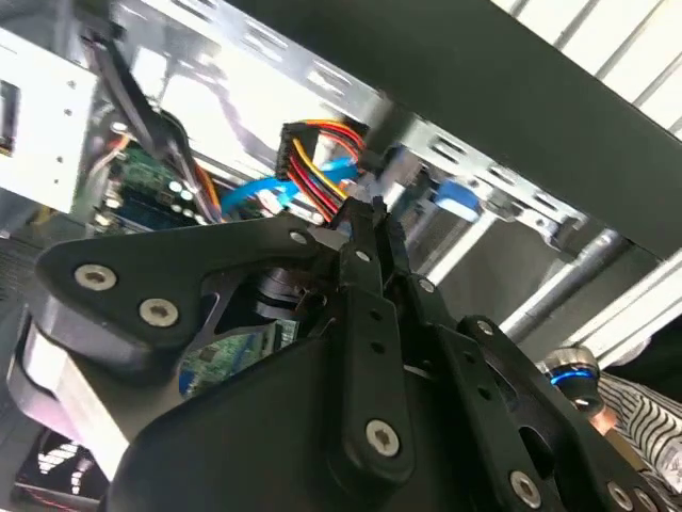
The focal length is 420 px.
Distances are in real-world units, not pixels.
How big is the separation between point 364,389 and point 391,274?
0.063 m

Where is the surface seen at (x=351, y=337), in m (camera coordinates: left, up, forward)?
(-0.002, -0.016, 0.080)

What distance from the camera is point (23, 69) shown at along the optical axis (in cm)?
13.7

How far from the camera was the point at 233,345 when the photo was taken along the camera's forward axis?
42.7cm

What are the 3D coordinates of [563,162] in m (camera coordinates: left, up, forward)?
(-0.076, 0.031, 0.143)

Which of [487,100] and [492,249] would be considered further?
[492,249]

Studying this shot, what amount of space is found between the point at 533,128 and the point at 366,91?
2.18 inches

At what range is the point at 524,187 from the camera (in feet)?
0.506

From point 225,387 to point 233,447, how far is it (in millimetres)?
11

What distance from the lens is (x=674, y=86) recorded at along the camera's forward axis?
0.300m

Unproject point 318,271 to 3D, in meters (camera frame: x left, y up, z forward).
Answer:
(0.005, -0.005, 0.112)

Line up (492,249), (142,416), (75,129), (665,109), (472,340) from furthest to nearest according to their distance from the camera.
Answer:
1. (665,109)
2. (492,249)
3. (75,129)
4. (472,340)
5. (142,416)

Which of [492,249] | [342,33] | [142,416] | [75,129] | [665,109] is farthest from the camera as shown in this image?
[665,109]

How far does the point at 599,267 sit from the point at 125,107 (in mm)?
212

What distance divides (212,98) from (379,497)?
298 millimetres

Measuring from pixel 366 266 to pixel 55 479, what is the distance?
35.1 centimetres

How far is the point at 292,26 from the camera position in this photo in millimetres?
120

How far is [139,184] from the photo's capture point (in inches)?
12.60

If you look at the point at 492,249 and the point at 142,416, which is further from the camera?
the point at 492,249

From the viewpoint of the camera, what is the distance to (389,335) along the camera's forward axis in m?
0.086

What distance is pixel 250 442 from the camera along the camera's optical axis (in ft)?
0.201

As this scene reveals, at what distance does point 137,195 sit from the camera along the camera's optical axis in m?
0.324

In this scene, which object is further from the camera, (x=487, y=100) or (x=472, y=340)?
(x=487, y=100)
